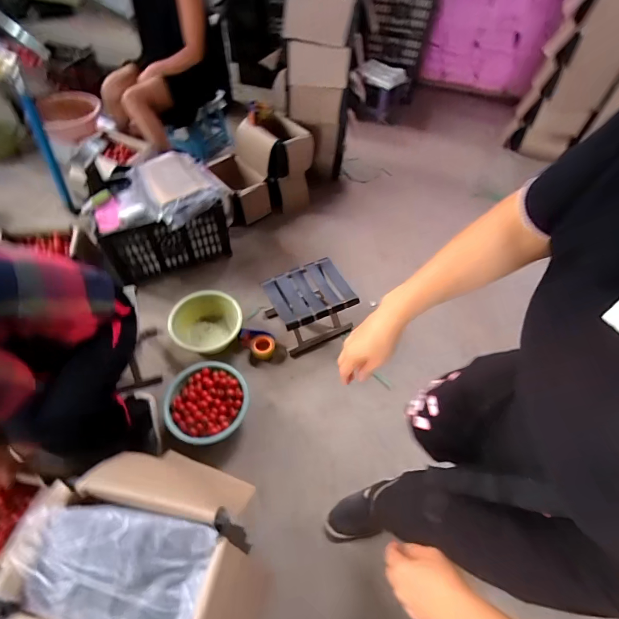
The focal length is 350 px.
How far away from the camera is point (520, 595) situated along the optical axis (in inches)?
19.32

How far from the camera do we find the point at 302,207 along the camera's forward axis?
1.959 metres

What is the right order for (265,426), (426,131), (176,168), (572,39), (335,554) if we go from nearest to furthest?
(335,554), (265,426), (176,168), (572,39), (426,131)

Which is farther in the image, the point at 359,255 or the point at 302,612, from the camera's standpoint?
the point at 359,255

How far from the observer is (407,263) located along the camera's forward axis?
1.984 metres

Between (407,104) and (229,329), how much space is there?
6.878 feet

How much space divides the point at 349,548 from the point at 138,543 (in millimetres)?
642

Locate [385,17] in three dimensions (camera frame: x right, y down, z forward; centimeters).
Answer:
(47.3, -182.2, 218.5)

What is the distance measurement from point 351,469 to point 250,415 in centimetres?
37.5

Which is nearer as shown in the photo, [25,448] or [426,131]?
[25,448]

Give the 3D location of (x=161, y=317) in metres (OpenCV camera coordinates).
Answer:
(-0.607, 0.032, 1.440)

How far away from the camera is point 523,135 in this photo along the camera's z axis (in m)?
2.182

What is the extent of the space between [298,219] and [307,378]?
85.9 cm

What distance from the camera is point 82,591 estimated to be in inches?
21.45

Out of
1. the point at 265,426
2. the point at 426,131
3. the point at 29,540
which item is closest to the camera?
the point at 29,540

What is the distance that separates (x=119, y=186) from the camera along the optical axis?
1.384 m

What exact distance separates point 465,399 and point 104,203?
4.731 feet

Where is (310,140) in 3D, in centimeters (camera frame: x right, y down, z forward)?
(0.3, -81.7, 168.8)

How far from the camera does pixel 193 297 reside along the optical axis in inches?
53.07

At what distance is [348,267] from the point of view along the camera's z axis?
1876 mm

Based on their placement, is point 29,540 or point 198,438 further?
point 198,438

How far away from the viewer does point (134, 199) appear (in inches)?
55.54

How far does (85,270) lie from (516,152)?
241.2 centimetres
